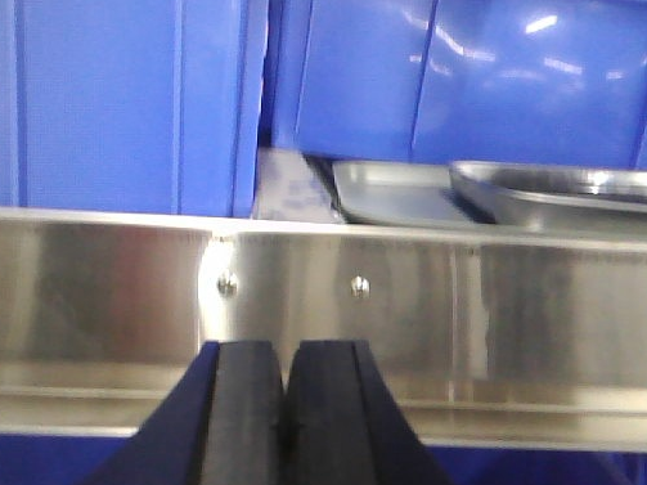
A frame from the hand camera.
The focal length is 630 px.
point column 109, row 414 camera range	27.1 cm.
range to point column 238, row 259	26.7 cm.
point-to-point distance point column 597, row 131–point column 576, row 111	2.8 cm.
spatial distance point column 495, row 319 to point column 109, row 414	17.0 cm.
